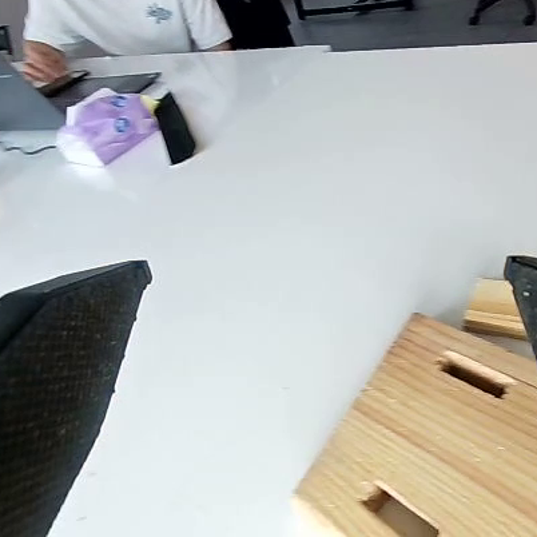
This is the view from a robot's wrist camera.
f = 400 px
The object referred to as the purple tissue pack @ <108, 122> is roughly 6 inches long.
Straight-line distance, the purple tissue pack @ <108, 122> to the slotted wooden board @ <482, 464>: 24 inches.
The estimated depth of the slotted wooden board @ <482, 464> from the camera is 8 inches.
